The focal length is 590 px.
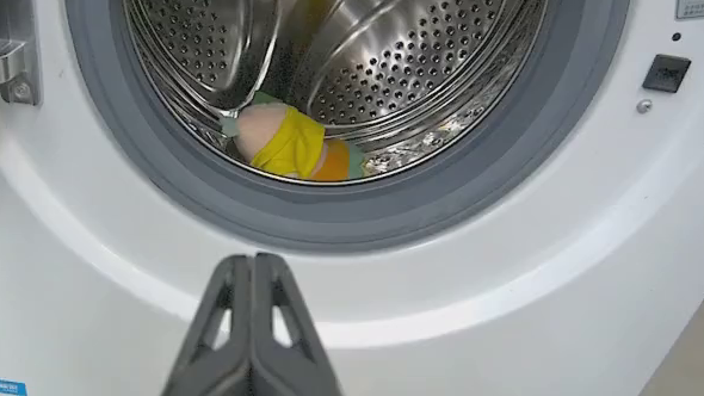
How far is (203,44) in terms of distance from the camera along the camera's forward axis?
0.693 metres

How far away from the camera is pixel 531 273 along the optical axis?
46.3cm

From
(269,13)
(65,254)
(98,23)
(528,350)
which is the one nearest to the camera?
(98,23)

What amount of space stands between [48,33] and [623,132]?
0.383 meters

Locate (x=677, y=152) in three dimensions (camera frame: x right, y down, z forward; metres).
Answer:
(0.211, -0.029, 0.417)

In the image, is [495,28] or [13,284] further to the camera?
[495,28]

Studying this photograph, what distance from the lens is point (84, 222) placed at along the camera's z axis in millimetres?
422

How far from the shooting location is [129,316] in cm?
44.7

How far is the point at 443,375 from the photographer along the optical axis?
1.617 feet

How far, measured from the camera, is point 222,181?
44.9cm

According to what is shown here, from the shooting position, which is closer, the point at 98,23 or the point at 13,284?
the point at 98,23

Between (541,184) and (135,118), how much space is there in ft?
0.942

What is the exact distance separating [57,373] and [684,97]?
1.715 ft

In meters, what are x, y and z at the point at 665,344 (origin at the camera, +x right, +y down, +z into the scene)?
(0.242, 0.116, 0.486)

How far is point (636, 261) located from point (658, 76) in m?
0.130

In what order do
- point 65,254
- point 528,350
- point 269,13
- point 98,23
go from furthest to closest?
point 269,13 → point 528,350 → point 65,254 → point 98,23

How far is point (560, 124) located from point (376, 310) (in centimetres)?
19.4

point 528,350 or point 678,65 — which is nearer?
point 678,65

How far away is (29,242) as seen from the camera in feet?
1.331

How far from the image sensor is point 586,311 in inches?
18.34

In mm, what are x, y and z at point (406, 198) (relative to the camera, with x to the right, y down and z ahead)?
(38, 1, 452)

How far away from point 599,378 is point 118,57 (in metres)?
0.450

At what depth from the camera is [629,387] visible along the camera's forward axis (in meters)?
0.511
